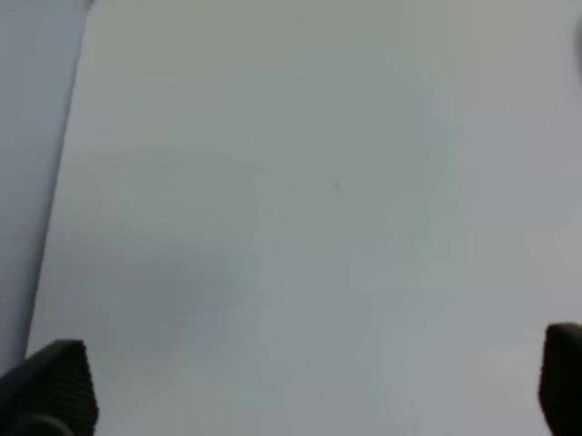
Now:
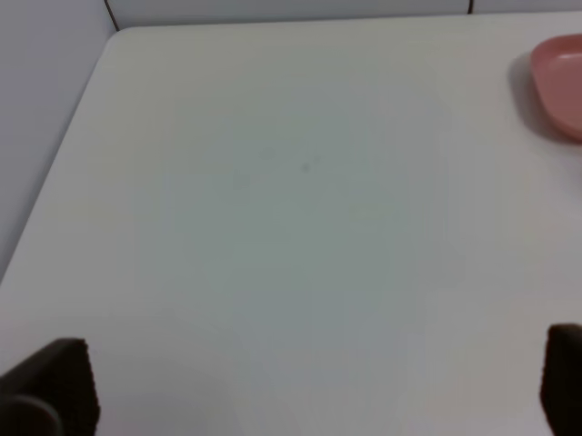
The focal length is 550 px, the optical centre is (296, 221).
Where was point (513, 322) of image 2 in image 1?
out of view
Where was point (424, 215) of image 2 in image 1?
[480, 259]
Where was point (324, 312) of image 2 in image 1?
[372, 395]
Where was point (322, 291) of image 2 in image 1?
[368, 366]
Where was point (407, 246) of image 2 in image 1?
[463, 303]
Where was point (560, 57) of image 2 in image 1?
out of view
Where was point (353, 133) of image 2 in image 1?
[390, 143]
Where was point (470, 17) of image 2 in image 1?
out of view
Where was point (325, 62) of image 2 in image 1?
[350, 36]
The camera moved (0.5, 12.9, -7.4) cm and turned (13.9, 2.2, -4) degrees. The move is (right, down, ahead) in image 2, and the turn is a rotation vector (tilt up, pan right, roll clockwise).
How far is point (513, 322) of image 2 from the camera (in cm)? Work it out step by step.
In image 1: out of view, so can't triangulate
Depth by eye ≈ 37.3 cm
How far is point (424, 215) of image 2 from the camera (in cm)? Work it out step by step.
In image 1: (480, 259)
Lens distortion: small
Without the rotation = (480, 259) rotated by (-13.9, -2.2, 4) degrees = (457, 410)
Disparity in y = 410 − 215 = 195 px
Pixels from centre = 410 − 221 = 189 px
Depth = (focal length × move down − pixels from centre × move ahead) / disparity = (550 × 12.9 − 189 × (-7.4)) / 195 = (7095 − (-1398.6)) / 195 = 8493.6 / 195 = 43.6 cm
